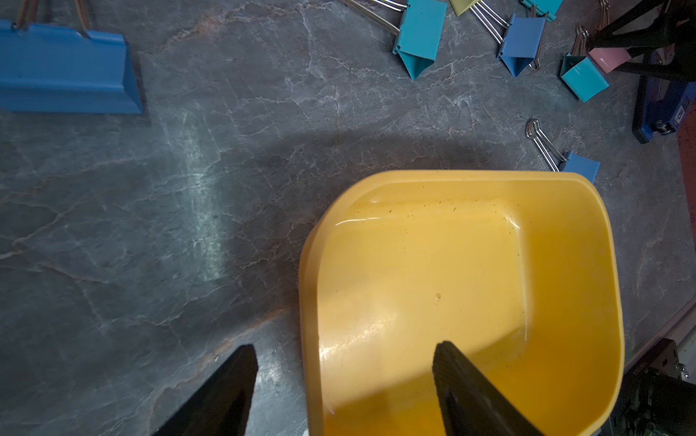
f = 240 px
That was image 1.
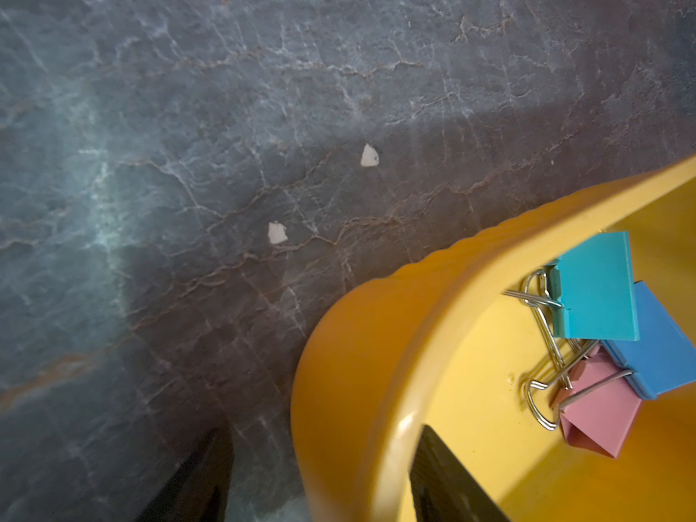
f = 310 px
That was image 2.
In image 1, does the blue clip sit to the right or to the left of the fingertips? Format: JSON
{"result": "left"}
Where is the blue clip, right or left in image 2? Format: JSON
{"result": "right"}
